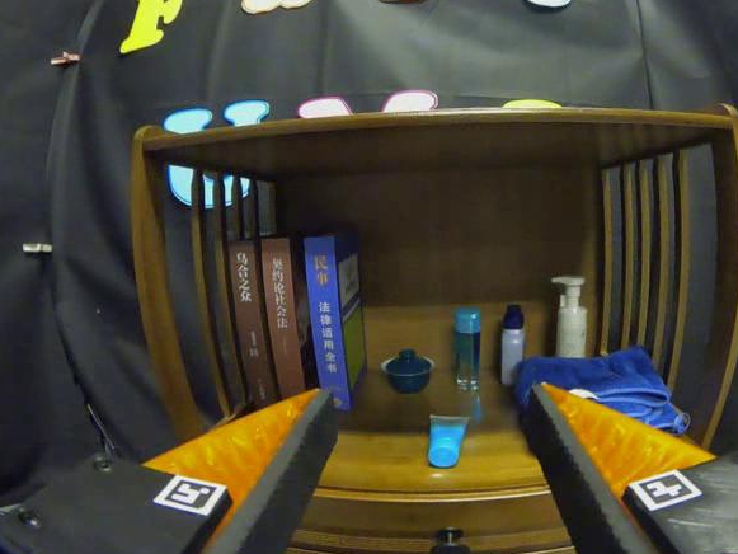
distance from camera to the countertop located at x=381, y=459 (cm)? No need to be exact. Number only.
42

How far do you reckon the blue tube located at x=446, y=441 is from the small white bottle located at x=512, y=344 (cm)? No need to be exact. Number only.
19

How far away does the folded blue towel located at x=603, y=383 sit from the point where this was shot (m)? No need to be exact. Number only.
0.39

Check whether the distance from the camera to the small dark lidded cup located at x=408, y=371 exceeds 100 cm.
no

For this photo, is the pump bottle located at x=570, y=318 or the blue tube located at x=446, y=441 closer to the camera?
blue tube

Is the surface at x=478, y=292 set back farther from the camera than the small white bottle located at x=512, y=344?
yes

